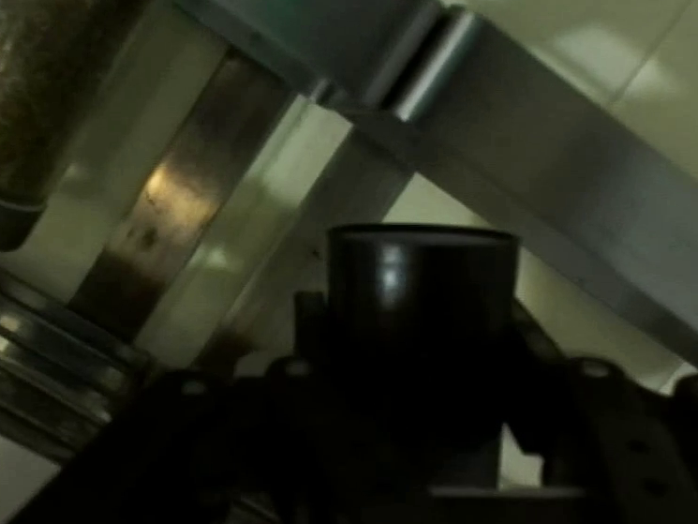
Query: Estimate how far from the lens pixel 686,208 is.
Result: 0.156 metres.
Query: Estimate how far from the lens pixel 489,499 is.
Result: 0.098 metres.
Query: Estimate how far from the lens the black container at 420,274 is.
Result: 0.133 metres.
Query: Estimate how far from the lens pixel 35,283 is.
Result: 0.220 metres.
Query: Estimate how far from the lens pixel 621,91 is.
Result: 0.237 metres.
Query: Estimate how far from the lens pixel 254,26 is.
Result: 0.132 metres.
